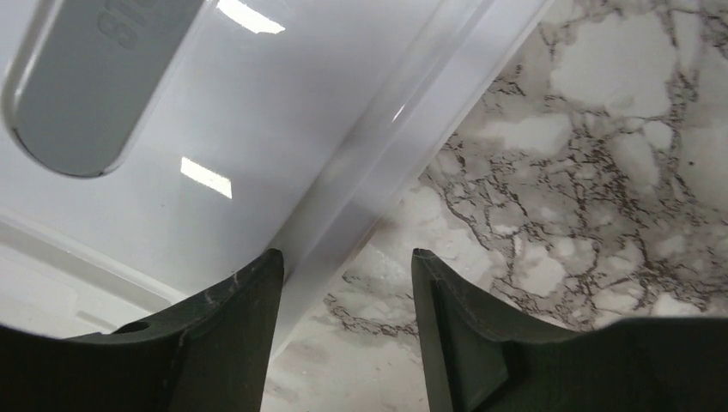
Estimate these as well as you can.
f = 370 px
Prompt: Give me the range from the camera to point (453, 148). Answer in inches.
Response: 6.1

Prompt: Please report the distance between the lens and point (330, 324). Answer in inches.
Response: 7.0

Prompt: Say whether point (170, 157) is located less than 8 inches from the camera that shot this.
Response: Yes

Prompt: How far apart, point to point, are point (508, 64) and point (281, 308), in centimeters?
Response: 13.8

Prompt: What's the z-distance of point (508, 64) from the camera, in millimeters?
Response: 145

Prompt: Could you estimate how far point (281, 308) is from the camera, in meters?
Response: 0.163

